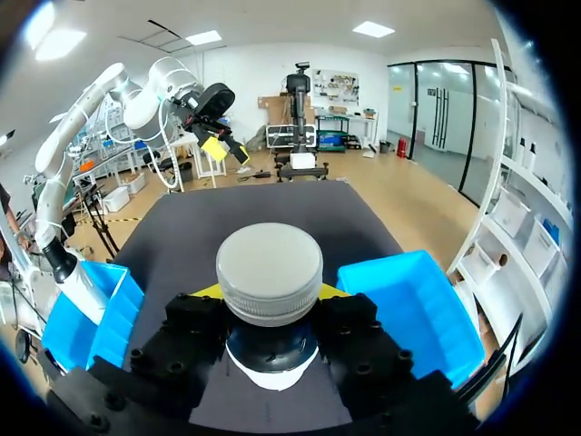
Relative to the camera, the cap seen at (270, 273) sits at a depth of 70 millimetres.
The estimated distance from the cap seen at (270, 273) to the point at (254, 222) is 402 millimetres.
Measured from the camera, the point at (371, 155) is 3386 millimetres away.
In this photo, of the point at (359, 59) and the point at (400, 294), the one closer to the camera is the point at (400, 294).
